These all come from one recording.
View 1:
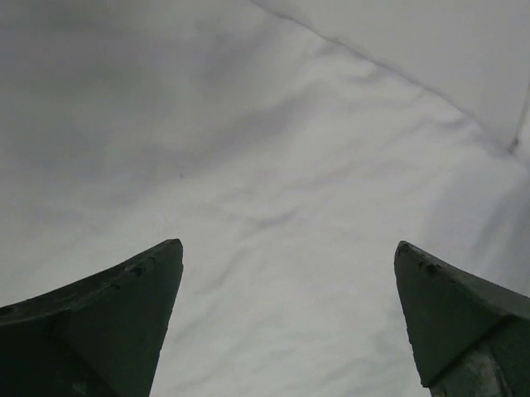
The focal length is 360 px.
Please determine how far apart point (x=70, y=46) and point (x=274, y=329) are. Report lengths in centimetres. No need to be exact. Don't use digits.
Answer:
Twenty-two centimetres.
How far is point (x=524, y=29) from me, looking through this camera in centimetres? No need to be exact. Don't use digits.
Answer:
Twenty-six centimetres.
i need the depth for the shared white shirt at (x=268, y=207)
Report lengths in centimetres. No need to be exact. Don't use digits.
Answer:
Twenty-three centimetres.
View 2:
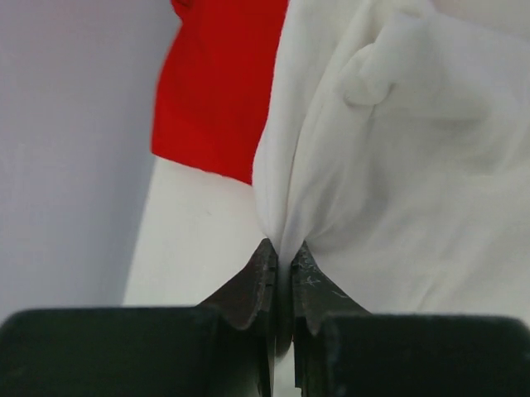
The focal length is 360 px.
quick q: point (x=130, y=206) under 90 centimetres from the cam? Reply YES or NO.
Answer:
YES.
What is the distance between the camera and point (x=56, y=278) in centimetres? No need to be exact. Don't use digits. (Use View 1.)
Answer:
Nineteen centimetres.
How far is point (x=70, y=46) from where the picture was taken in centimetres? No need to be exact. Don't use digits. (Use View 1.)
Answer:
Sixteen centimetres.
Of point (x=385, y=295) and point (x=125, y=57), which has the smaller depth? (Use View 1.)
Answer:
Point (x=125, y=57).
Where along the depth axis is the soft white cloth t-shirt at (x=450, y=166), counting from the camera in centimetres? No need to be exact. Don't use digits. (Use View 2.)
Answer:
Twenty centimetres.
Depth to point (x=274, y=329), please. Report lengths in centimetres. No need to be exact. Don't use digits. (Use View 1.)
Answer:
Twenty-seven centimetres.
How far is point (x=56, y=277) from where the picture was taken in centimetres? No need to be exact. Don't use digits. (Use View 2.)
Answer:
Forty-seven centimetres.
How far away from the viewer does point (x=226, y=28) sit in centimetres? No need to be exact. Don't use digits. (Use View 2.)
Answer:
Thirty-four centimetres.
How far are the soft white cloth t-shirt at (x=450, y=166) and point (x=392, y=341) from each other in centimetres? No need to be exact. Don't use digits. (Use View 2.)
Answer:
Twenty centimetres.
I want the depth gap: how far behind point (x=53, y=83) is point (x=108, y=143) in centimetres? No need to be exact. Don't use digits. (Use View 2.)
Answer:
Seven centimetres.
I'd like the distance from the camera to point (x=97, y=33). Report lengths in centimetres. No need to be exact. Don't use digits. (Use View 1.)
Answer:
Sixteen centimetres.
